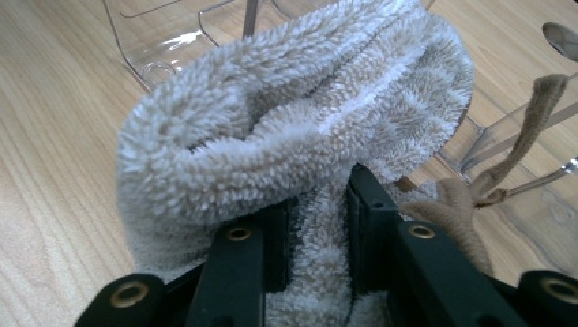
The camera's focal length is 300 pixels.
Comparing how far the spot at column 372, row 127 and the spot at column 162, row 147 are from the camera, the farther is the spot at column 372, row 127.
The actual distance between the spot at column 66, row 82 and the spot at column 532, row 206 is close to 0.258 meters.
The cloth near column 293, row 115 is at a depth of 0.075 meters.
In this image, the depth of the spot at column 472, row 40 is roughly 0.233 meters.
